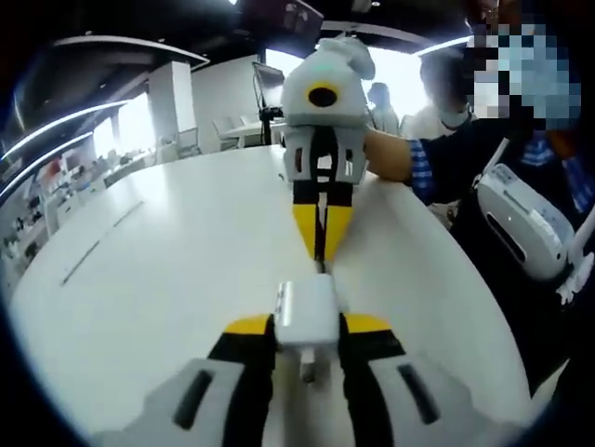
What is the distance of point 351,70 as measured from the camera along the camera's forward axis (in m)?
0.116

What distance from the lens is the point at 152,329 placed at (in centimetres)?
10.9

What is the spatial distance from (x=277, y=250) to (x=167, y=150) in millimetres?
3602

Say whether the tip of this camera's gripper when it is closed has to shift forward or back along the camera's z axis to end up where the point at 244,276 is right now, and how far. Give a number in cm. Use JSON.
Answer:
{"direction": "forward", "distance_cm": 4.0}

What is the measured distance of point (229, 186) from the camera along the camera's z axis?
359 mm

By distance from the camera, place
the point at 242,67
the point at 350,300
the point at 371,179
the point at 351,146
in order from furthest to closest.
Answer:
the point at 242,67 → the point at 371,179 → the point at 351,146 → the point at 350,300

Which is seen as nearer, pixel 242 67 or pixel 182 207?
pixel 182 207

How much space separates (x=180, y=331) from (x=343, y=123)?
0.733ft

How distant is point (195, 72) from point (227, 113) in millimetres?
1598

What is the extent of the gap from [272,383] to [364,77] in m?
0.234

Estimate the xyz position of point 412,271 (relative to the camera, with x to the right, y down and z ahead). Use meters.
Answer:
(0.100, 0.044, 0.154)

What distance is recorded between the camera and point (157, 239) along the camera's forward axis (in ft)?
0.716

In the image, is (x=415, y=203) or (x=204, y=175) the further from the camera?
(x=204, y=175)

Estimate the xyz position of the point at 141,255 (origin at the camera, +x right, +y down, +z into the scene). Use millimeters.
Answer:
(-209, 43, 190)

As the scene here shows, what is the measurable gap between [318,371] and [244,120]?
12.152 ft

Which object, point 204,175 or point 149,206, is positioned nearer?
point 149,206

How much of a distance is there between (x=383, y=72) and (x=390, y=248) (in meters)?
4.642

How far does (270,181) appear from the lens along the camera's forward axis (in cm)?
36.7

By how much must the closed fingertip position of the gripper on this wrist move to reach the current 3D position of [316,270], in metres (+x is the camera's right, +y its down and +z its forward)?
(0.015, -0.009, 0.042)

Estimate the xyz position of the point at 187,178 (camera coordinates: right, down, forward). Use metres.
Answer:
(-0.314, -0.122, 0.462)

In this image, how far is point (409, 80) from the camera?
297.0cm

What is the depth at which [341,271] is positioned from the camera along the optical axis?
164mm

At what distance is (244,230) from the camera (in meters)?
0.227

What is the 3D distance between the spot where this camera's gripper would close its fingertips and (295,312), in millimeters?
31

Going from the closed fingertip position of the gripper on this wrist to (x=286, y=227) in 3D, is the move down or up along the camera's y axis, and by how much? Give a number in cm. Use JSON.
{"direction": "up", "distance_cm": 4.5}

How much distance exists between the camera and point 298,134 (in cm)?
17.4

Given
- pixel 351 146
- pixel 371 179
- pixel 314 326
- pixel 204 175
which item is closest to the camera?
pixel 314 326
